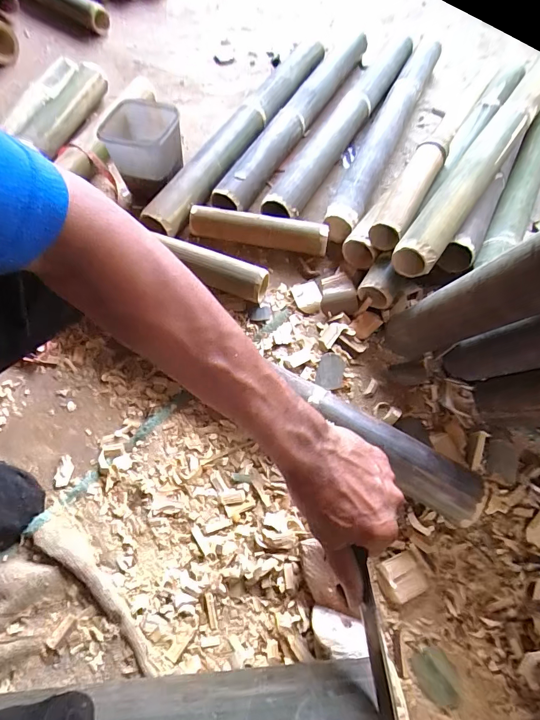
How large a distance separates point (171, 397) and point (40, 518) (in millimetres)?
212

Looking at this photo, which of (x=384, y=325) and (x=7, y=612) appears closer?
(x=7, y=612)

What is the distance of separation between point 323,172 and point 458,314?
420 millimetres

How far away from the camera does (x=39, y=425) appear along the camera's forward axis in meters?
0.540

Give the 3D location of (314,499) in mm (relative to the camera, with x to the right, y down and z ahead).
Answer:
(36, 113, 314)

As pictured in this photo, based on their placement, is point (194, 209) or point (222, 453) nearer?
point (222, 453)

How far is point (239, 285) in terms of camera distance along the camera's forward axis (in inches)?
22.95

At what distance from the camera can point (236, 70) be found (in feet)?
2.949

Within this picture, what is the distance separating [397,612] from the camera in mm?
435

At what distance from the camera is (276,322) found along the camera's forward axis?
1.988 feet

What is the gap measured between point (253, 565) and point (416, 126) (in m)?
0.892

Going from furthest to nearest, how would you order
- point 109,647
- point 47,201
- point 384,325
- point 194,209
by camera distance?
point 194,209 → point 384,325 → point 109,647 → point 47,201

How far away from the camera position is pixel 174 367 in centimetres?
29.2

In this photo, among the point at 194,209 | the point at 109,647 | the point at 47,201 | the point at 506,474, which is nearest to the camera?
the point at 47,201

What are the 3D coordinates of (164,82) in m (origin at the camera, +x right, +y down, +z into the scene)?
(-0.240, -0.632, 0.882)

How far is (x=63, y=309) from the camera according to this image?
38.3 centimetres

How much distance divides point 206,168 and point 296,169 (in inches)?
6.24

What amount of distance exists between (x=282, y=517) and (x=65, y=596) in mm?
263

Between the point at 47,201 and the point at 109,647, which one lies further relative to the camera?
the point at 109,647

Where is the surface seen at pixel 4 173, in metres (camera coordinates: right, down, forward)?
(-0.133, -0.093, 0.194)

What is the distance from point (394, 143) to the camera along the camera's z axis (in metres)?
0.767

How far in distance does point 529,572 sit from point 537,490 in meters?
0.096

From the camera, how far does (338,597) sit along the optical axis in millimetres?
427
